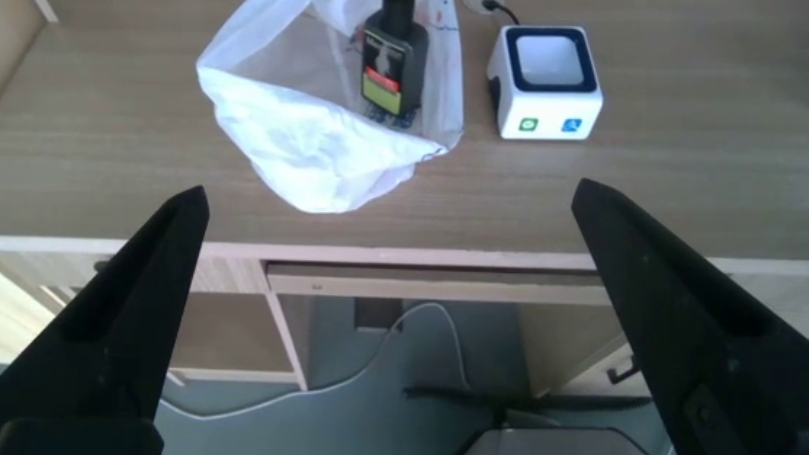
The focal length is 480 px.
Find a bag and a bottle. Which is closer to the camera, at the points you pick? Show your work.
Bag: pixel (333, 151), depth ≈ 39.4 cm
Bottle: pixel (394, 35), depth ≈ 45.5 cm
Compare the depths: 39.4 < 45.5
Closer to the camera: bag
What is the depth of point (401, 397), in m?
1.05
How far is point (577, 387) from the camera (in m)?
0.92
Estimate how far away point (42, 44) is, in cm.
60.2
